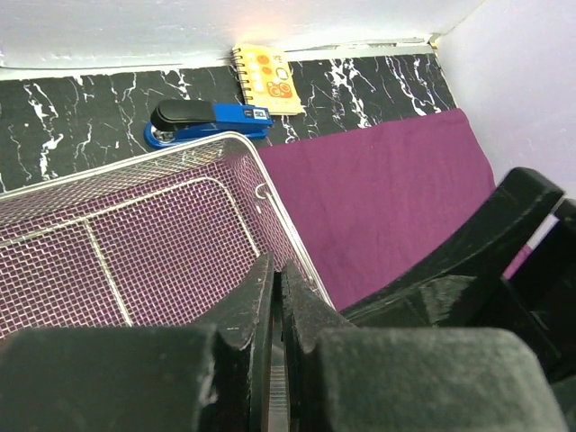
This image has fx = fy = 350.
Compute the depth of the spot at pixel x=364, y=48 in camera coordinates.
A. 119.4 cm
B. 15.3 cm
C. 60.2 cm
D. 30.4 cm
C. 60.2 cm
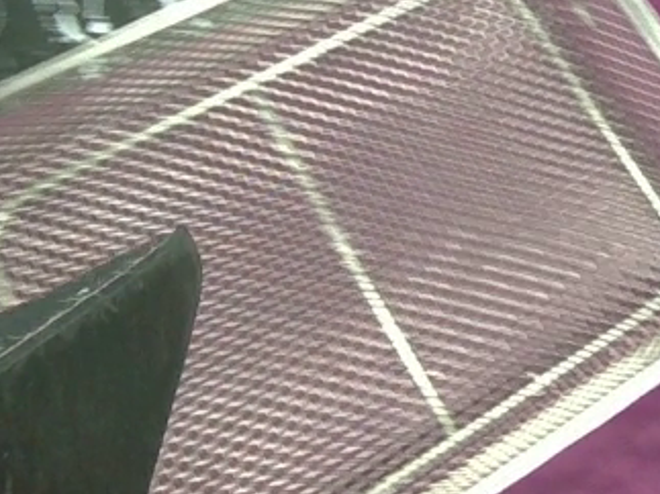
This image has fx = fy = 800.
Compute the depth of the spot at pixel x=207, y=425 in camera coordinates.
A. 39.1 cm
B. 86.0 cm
A. 39.1 cm
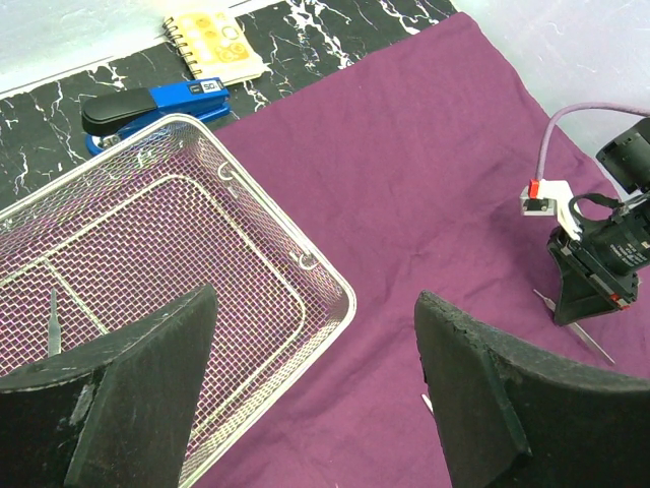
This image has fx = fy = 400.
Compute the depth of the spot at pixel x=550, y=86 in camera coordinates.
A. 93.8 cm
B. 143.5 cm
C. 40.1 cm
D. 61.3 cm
D. 61.3 cm
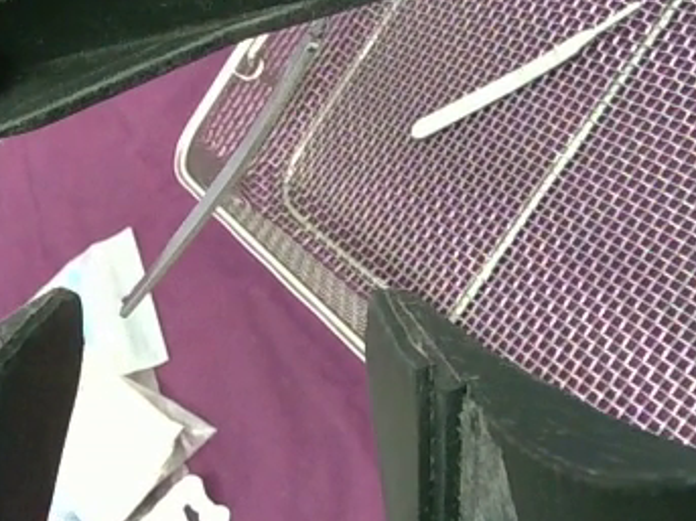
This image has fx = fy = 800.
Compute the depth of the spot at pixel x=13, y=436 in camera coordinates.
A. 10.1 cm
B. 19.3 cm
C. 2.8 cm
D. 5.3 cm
A. 10.1 cm
